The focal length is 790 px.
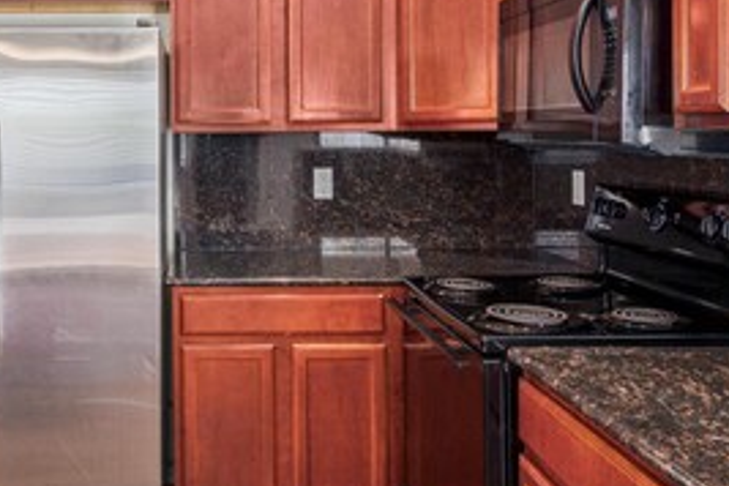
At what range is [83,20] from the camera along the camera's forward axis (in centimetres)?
287

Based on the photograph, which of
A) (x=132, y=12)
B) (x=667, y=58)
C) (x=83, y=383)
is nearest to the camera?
(x=667, y=58)

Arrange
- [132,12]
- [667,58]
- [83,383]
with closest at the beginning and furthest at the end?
[667,58]
[83,383]
[132,12]

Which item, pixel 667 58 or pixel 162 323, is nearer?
pixel 667 58

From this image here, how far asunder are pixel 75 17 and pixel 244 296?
1306mm

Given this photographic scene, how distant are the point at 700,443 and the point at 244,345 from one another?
4.89 ft

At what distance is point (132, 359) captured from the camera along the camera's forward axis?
7.85 feet

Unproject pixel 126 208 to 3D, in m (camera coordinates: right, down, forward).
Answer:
(-0.73, -0.10, 2.33)

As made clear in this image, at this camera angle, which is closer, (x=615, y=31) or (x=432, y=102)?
(x=615, y=31)

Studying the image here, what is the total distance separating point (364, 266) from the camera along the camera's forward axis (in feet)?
9.36

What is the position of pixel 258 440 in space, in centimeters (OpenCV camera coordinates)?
(-36, 63, 260)

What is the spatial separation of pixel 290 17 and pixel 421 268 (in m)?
0.98

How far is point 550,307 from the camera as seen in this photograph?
2.23m

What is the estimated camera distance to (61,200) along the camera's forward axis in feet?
7.46

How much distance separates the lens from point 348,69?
2776mm

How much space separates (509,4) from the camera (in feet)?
8.09

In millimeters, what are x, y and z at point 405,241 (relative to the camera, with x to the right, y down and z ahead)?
(137, -16, 3195)

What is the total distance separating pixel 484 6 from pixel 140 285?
144 centimetres

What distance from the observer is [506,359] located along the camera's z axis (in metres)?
1.87

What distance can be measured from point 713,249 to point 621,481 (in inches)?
31.2

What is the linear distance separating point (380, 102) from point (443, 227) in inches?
24.8

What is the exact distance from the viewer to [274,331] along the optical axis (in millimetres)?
2569

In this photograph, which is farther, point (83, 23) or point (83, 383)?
point (83, 23)
